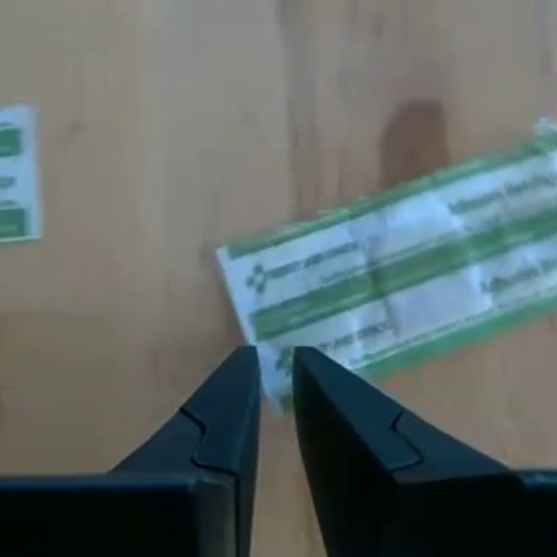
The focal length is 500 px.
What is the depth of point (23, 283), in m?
0.122
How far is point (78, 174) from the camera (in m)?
0.125
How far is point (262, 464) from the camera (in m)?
0.117
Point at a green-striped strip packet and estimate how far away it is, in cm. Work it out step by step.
Pixel: (427, 265)
Edges: (391, 191), (452, 346)
Size in the image = √((452 - 391)² + (346 - 191)²) = 167 px
Actual size ≈ 4.0 cm
Distance from the camera = focal length · actual size / size in the image = 500 · 4.0 / 167 = 12.0 cm
